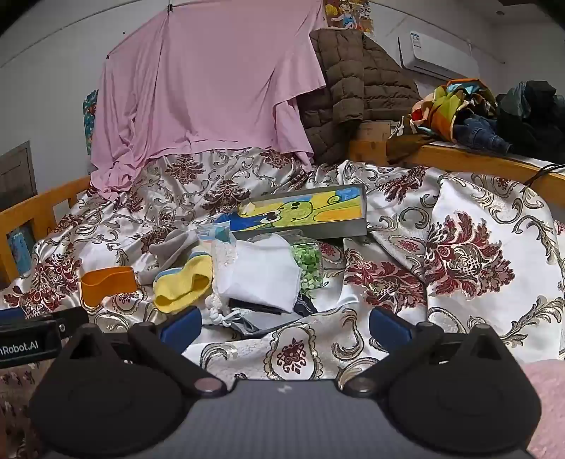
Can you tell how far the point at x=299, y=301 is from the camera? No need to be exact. About 33 cm
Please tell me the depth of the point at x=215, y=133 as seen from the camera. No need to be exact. About 119 cm
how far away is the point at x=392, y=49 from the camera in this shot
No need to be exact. About 135 cm
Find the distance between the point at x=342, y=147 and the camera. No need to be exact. About 100 cm
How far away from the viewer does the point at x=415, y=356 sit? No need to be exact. About 6 cm
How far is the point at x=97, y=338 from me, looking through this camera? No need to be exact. About 6 cm
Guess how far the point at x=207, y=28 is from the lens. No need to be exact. About 102 cm
